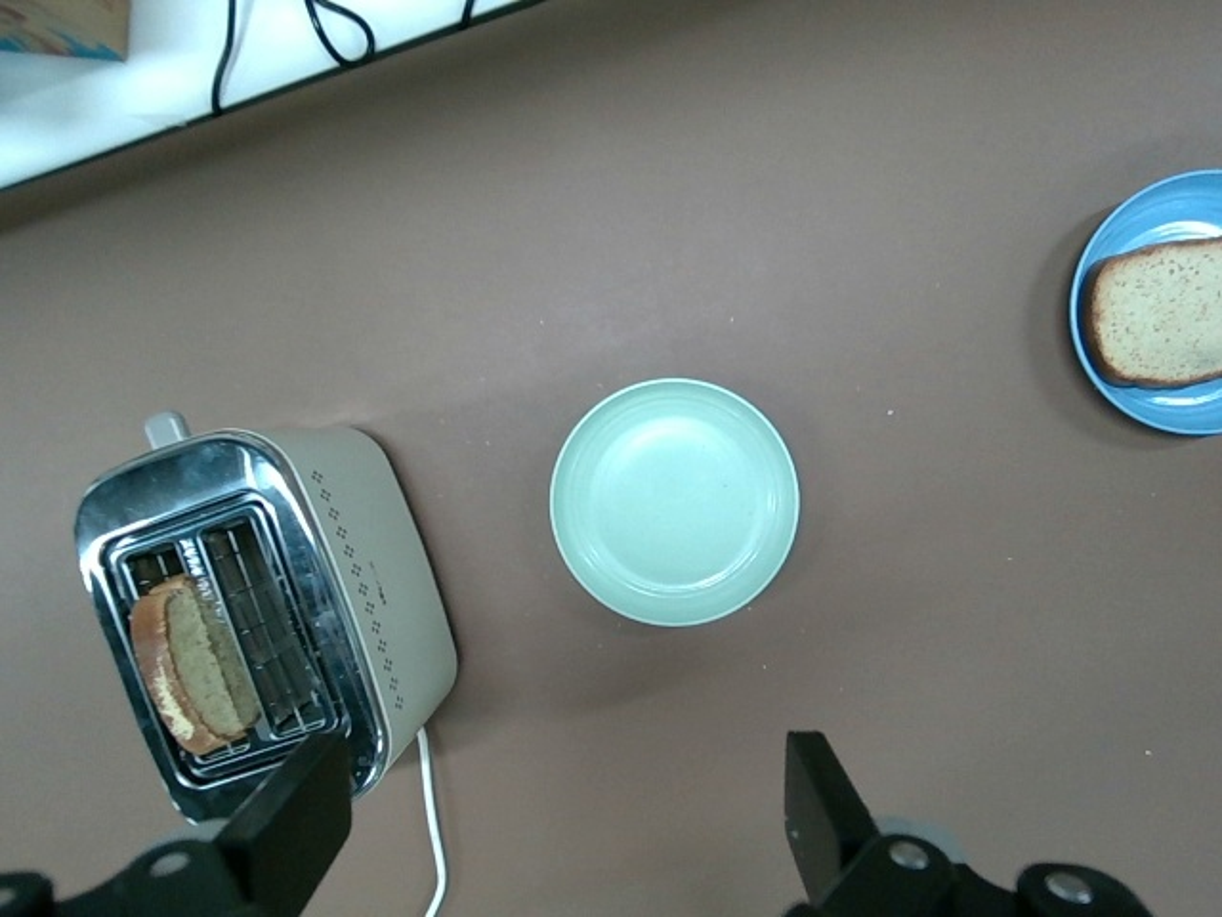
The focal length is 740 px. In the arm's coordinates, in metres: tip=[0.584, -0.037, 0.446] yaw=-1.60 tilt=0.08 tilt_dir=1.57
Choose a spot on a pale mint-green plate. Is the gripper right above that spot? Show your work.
Pale mint-green plate: at (676, 478)
Spot straight below the gripper: (649, 493)
Error right in the picture ≈ 0.023 m
Error up in the picture ≈ 0.012 m
Picture right, in the arm's axes = (cos(yaw), sin(yaw)) = (cos(-1.60), sin(-1.60)) = (-0.029, -1.000)
Picture up, in the arm's axes = (-sin(yaw), cos(yaw)) = (1.000, -0.029)
Move = error right * picture right + error up * picture up = 0.023 * (-0.029, -1.000) + 0.012 * (1.000, -0.029) = (0.011, -0.023) m
New position = tip + move = (0.584, -0.037) + (0.011, -0.023) = (0.595, -0.060) m
Length of the move = sqrt(0.011^2 + (-0.023)^2) = 0.025 m
Lined up (within 0.02 m)? 0.025 >= 0.02, so no
